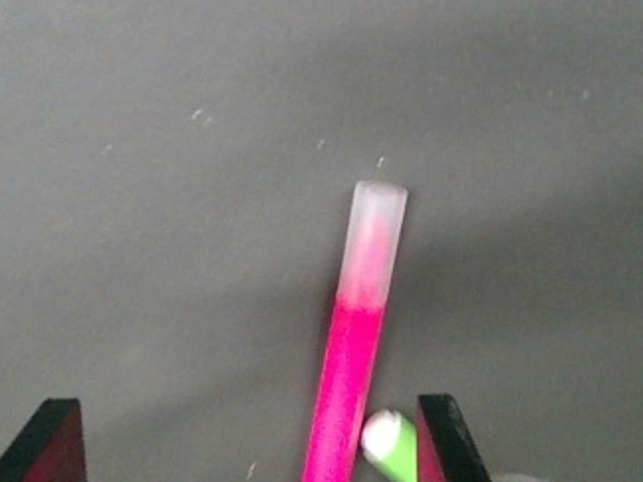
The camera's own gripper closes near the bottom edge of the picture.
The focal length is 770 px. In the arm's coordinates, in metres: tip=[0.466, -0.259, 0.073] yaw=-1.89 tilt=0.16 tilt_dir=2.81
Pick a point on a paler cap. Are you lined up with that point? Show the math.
Paler cap: pixel (374, 242)
Going straight down, the gripper lands at: (267, 303)
Error right in the image ≈ 0.033 m
Error up in the image ≈ 0.022 m
Image right, in the arm's axes = (cos(yaw), sin(yaw)) = (cos(-1.89), sin(-1.89)) = (-0.314, -0.949)
Image up, in the arm's axes = (-sin(yaw), cos(yaw)) = (0.949, -0.314)
Move = error right · image right + error up · image up = 0.033 · (-0.314, -0.949) + 0.022 · (0.949, -0.314) = (0.011, -0.038) m
Goal = tip + move = (0.466, -0.259) + (0.011, -0.038) = (0.477, -0.297) m
Distance to move = √(0.011² + (-0.038)²) = 0.040 m
Lined up (within 0.02 m)? 0.040 ≥ 0.02, so no
